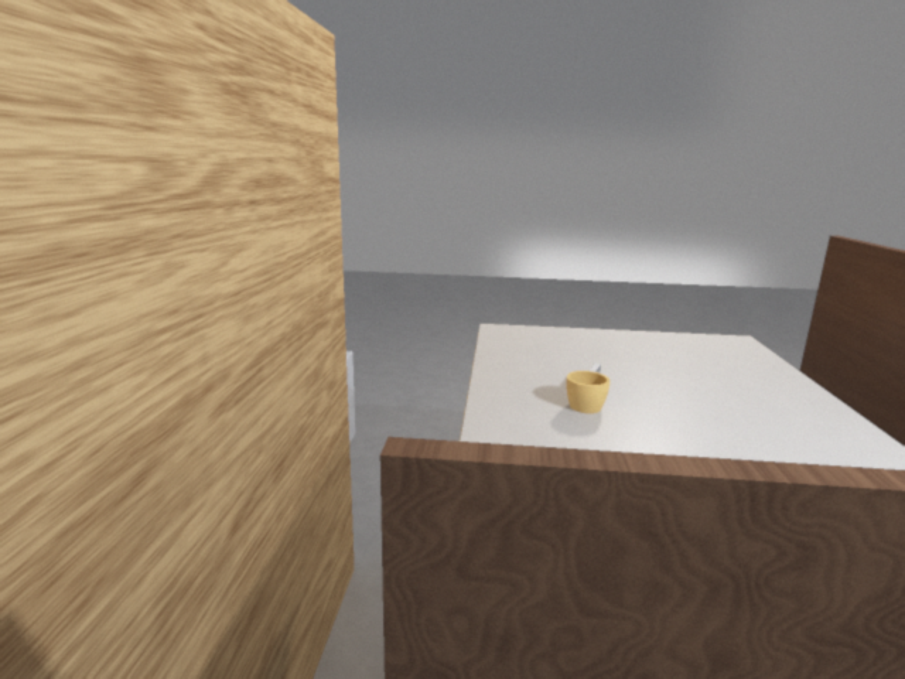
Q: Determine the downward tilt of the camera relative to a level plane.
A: around 18°
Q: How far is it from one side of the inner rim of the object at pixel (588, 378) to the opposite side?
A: around 2 inches
